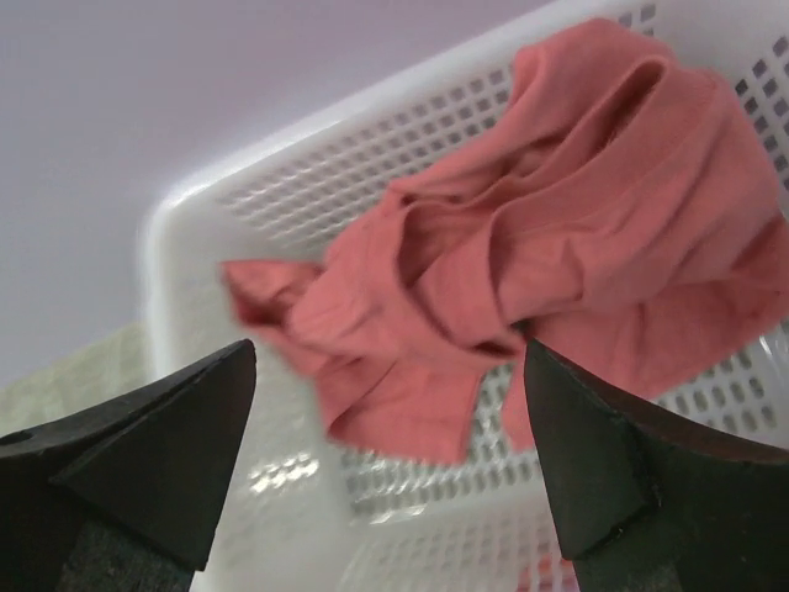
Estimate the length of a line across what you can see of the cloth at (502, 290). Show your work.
True size ≈ 27.5 cm
Endpoints: (324, 420), (744, 117)
Size in pixels = √((744 - 324)² + (420 - 117)²) = 518 px
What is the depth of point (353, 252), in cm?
25.9
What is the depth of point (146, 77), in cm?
19.5
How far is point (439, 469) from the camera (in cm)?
31.2
